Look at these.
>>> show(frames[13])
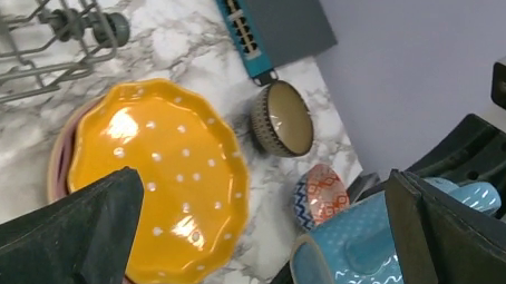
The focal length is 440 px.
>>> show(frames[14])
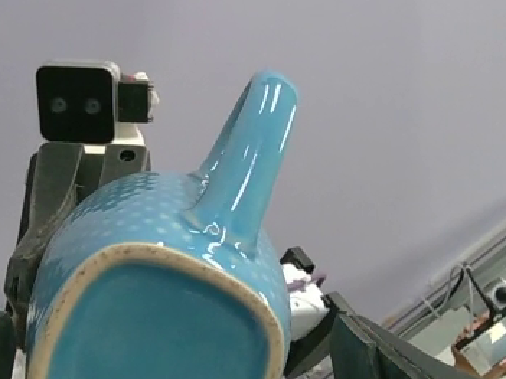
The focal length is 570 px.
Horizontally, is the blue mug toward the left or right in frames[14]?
left
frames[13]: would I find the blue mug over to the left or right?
right
